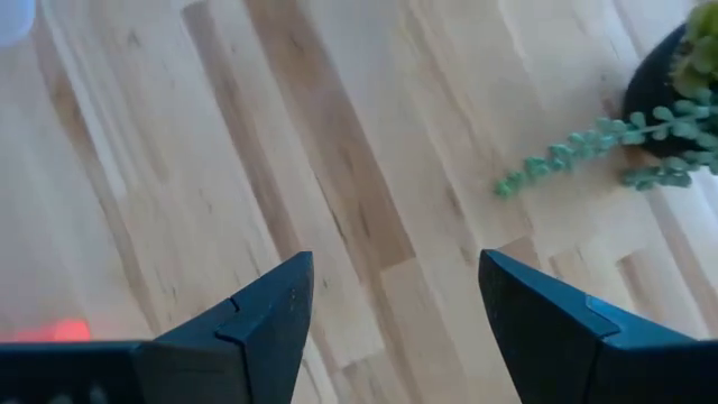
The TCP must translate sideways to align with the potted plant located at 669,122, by 7 inches to the right.
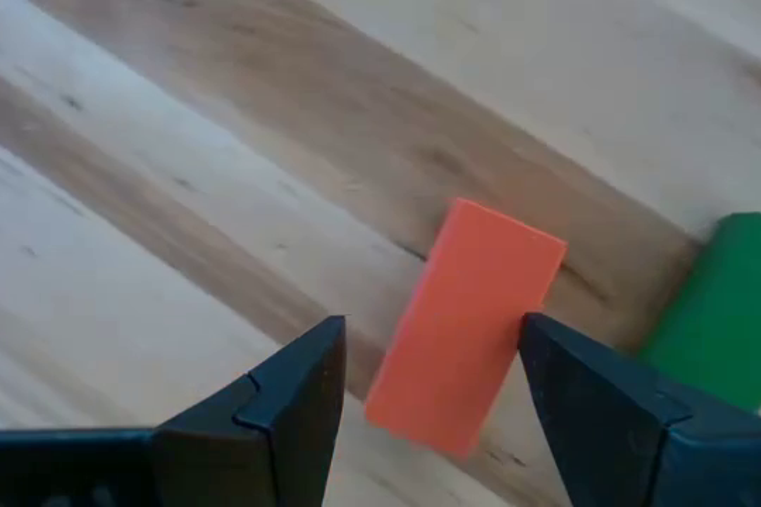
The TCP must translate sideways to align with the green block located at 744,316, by 3 inches to the right.
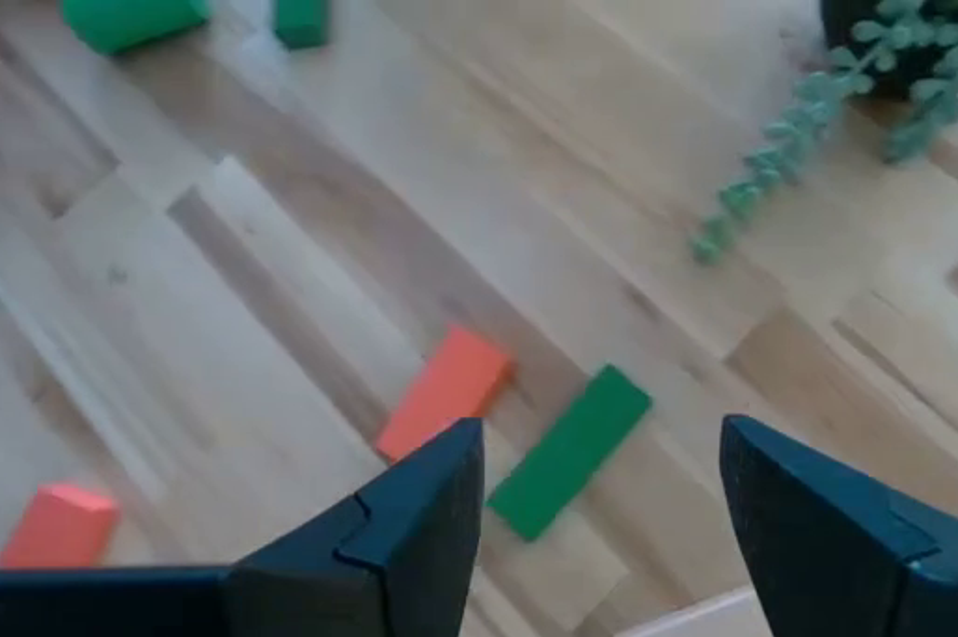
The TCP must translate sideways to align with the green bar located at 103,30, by 10 inches to the left.
